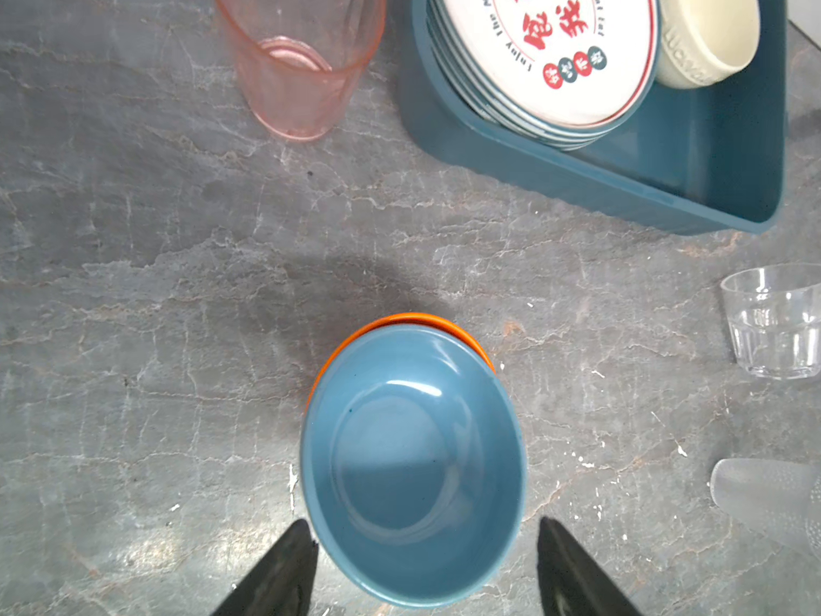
Q: remaining gripper advance to the frosted tumbler at (785, 499) (cm)?
A: 15.6
Q: remaining gripper advance to the top plate at (566, 53) (cm)?
A: 27.0
Q: remaining gripper advance to the teal bin at (685, 172) (cm)?
A: 33.4
Q: What's the left-right and up-down distance between where the gripper is pointing and the top plate at (566, 53) (cm)?
A: 11.0 to the right and 13.9 up
Q: Where is the frosted tumbler at (785, 499) left-right relative to the gripper fingers, and how far (cm)?
A: 31.7 to the right
